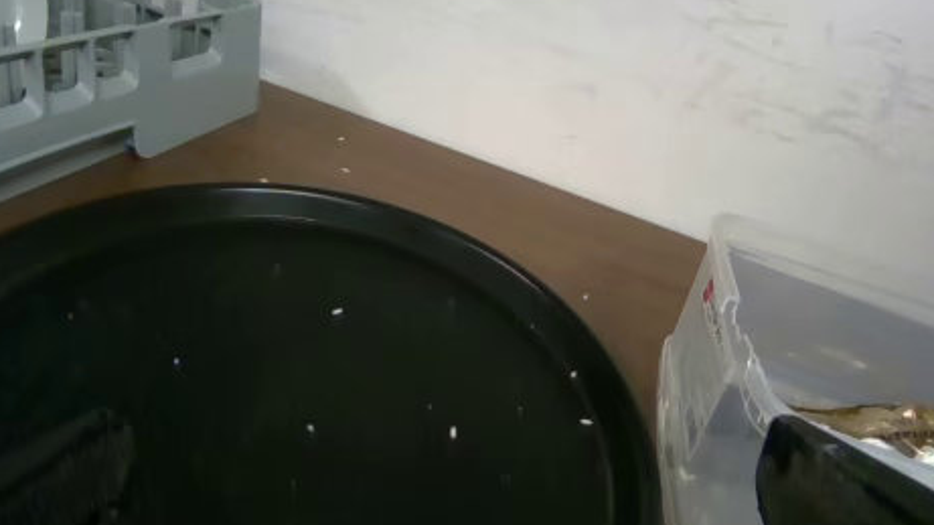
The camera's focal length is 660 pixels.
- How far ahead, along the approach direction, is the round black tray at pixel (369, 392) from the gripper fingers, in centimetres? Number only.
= 19.9
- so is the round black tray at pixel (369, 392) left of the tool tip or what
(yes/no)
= Yes
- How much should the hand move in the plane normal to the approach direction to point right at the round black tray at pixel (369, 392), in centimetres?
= 3.9 to the left / 16.0 down
